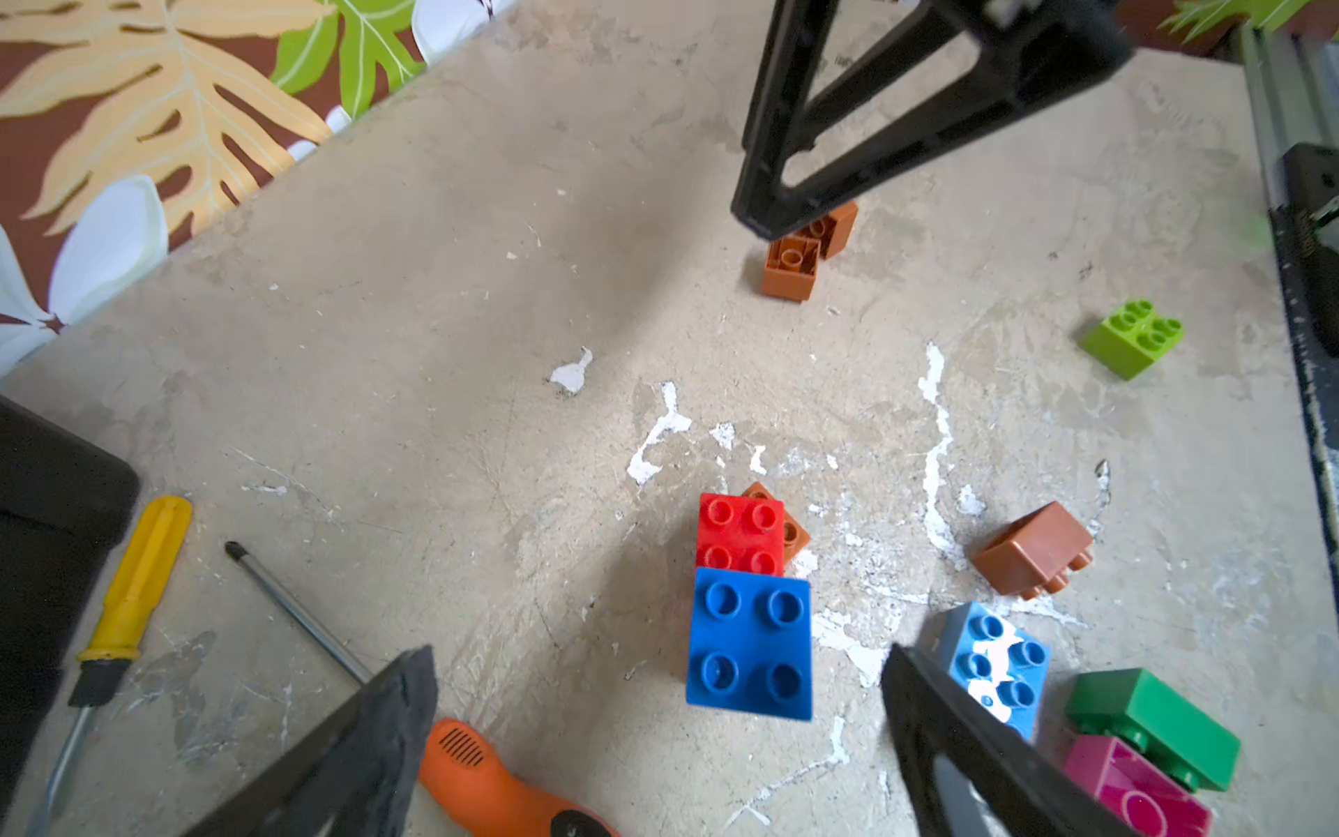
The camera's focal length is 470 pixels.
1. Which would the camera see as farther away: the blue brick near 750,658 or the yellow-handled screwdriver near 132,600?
the yellow-handled screwdriver
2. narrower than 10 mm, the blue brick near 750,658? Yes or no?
no
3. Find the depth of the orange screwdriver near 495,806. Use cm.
approximately 16.5 cm
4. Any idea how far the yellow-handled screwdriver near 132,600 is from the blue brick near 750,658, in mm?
approximately 281 mm
